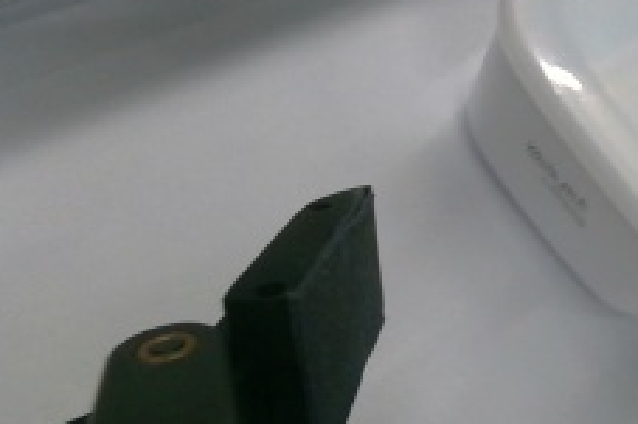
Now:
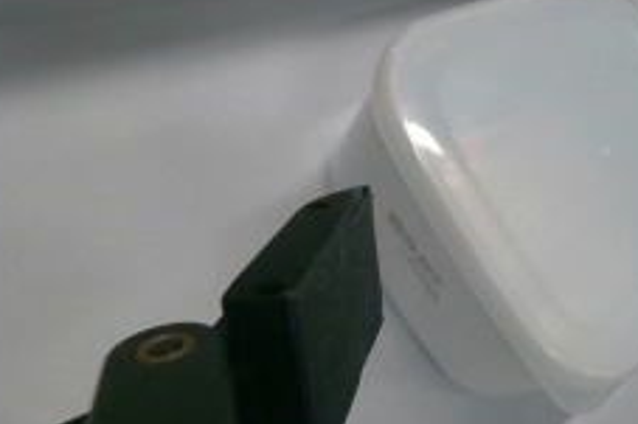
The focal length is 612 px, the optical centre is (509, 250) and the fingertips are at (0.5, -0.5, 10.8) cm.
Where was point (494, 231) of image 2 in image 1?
out of view
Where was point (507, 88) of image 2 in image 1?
[636, 3]
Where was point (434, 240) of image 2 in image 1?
[576, 166]
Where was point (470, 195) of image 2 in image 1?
[610, 118]
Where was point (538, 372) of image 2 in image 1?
out of view
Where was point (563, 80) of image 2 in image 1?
out of view
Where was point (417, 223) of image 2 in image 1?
[557, 151]
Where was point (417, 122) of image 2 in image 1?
[548, 52]
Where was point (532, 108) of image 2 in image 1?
out of view
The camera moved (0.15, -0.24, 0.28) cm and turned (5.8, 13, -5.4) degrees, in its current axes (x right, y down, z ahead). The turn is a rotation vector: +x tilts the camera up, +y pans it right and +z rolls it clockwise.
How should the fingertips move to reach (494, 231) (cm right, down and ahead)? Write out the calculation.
Same point in image 1: out of view, so can't triangulate
Estimated depth ≈ 15.3 cm
Right of the camera = (x − centre x) × depth ÷ focal length = (494 − 509) × 15.3 ÷ 612 = -0.4 cm
Down from the camera = (y − centre y) × depth ÷ focal length = (231 − 250) × 15.3 ÷ 612 = -0.5 cm
Offset = (right, down, depth) − fingertips = (-0.4, -0.5, 15.3) − (0.5, -0.5, 10.8) = (-0.9, 0.0, 4.5) cm
Is that point where the fingertips would close? no
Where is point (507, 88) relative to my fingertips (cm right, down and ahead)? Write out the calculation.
Same point in image 1: (636, 3)
Lens distortion: small
Corrected for the turn = (636, 3) rotated by (-5.8, -13, 5.4) degrees = (512, 83)
Shift in x = 512 − 507 = 5 px, too small to triangulate
Estimated depth ≈ 17.1 cm
Right of the camera = (x − centre x) × depth ÷ focal length = (507 − 509) × 17.1 ÷ 612 = -0.1 cm
Down from the camera = (y − centre y) × depth ÷ focal length = (88 − 250) × 17.1 ÷ 612 = -4.5 cm
Offset = (right, down, depth) − fingertips = (-0.1, -4.5, 17.1) − (0.5, -0.5, 10.8) = (-0.6, -4.0, 6.3) cm
Is that point where the fingertips would close? no
